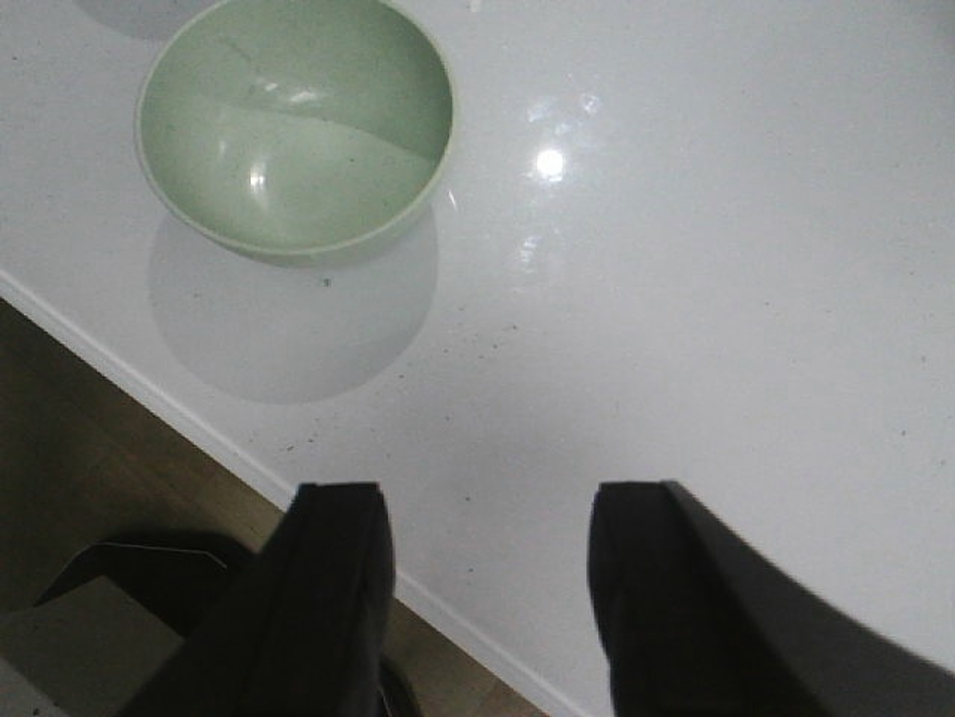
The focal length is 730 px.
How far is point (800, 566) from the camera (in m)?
0.315
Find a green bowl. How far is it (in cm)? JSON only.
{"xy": [293, 118], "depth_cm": 36.3}
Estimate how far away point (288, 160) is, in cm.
35.7
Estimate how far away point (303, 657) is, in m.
0.078
